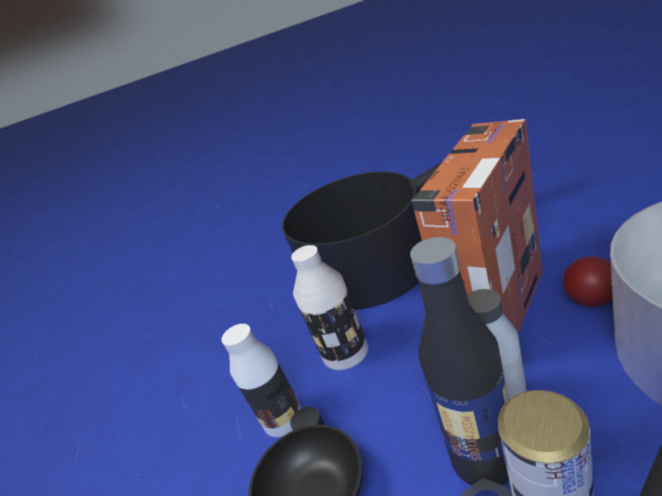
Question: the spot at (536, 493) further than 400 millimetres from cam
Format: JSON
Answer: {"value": false}

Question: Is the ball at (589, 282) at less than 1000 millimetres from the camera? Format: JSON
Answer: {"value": true}

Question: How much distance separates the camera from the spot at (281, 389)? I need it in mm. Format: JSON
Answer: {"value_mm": 501}

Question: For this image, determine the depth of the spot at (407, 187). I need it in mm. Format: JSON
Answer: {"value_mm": 707}

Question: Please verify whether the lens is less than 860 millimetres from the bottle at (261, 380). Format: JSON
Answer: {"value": true}

